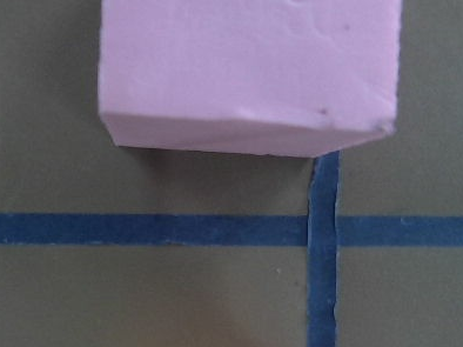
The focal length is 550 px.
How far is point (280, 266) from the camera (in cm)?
17.2
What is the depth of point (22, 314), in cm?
16.8
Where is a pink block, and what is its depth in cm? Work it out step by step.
Pixel: (249, 42)
Edge pixels: (101, 45), (397, 45)
Span in pixels = 397 − 101 = 296 px
True span ≈ 6.1 cm
Depth = focal length × true span / span in pixels = 550 × 6.1 / 296 = 11.3 cm
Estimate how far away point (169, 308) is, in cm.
17.0
